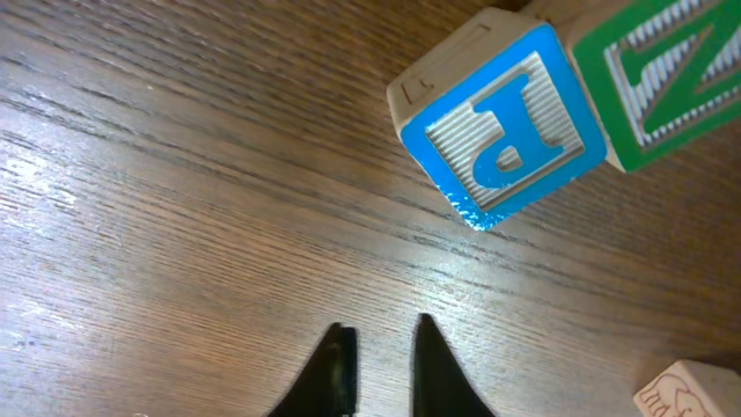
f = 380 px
[request] Who's closer to the camera, the blue-faced cube at (x=498, y=129) or the plain wooden cube at (x=696, y=388)?
[reply] The blue-faced cube
[request] Measure how far the plain wooden cube at (x=696, y=388) and the blue-faced cube at (x=498, y=129) are from each other. I need it in cm.
[reply] 15.4 cm
[request] Width across the blue-faced cube at (x=498, y=129), please. I need it in cm.
[reply] 3.0 cm
